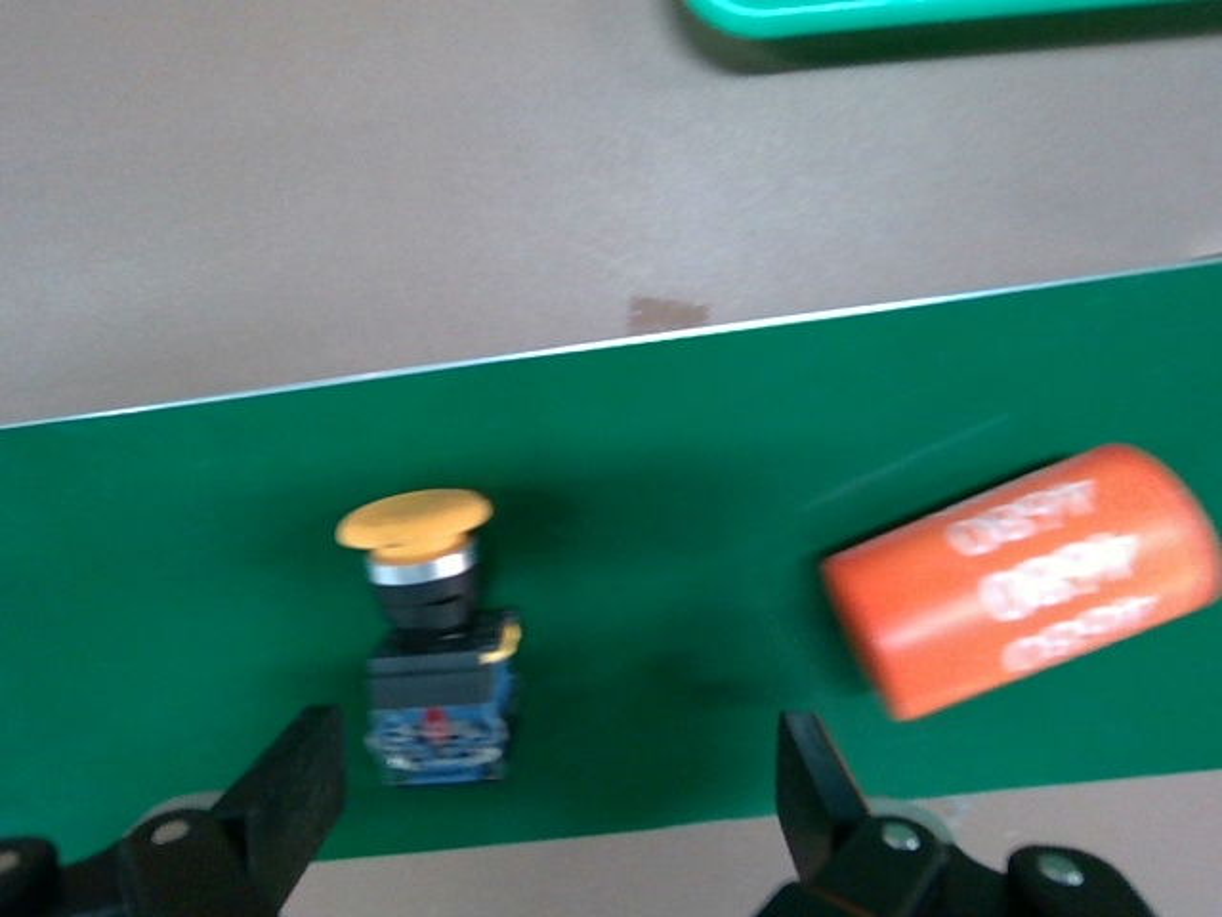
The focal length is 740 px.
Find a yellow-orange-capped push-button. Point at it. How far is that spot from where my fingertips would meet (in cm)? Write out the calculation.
Where the fingertips would meet: pixel (567, 730), depth ≈ 16.4 cm
Yellow-orange-capped push-button: pixel (417, 526), depth ≈ 18.9 cm
Ahead = object depth - fingertip depth = 18.9 - 16.4 = 2.5 cm
Right of the fingertips ≈ -4.0 cm
Down from the fingertips ≈ -4.3 cm
Straight-line distance = √(ahead² + right² + down²) = √(2.5² + (-4.0)² + (-4.3)²) = 6.4 cm
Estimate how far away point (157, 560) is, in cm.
21.6
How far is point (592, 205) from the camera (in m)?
0.268
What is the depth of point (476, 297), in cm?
27.4
